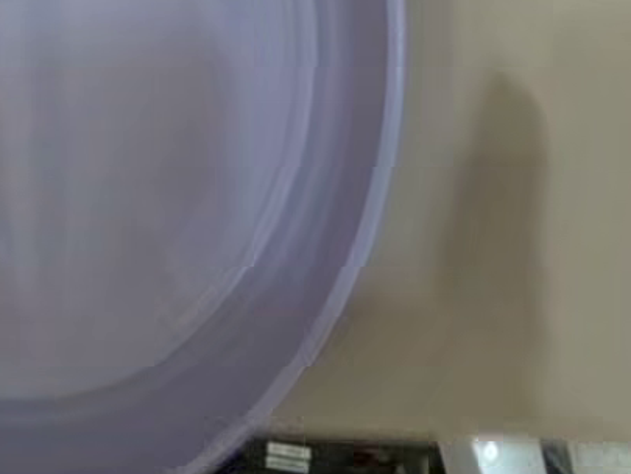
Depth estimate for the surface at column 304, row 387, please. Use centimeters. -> 20.7 cm
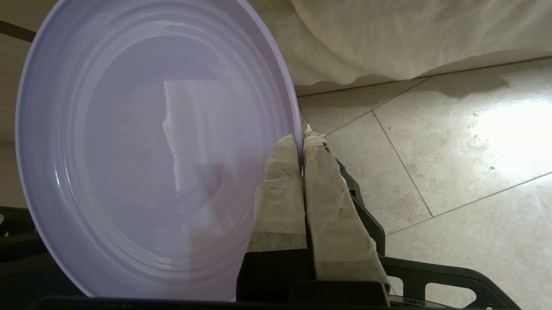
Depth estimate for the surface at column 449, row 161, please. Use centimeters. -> 71.1 cm
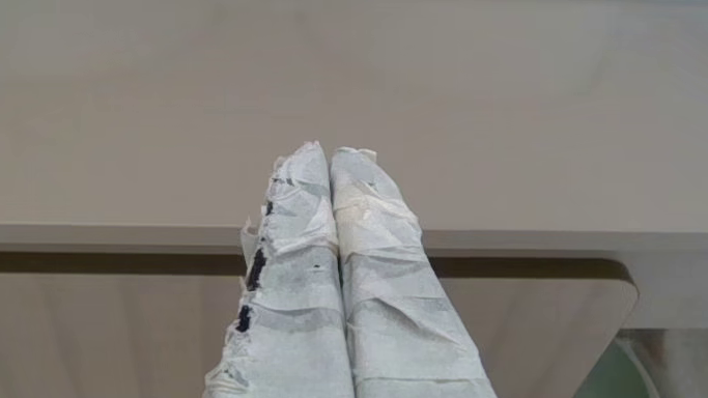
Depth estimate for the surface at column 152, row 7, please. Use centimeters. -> 49.6 cm
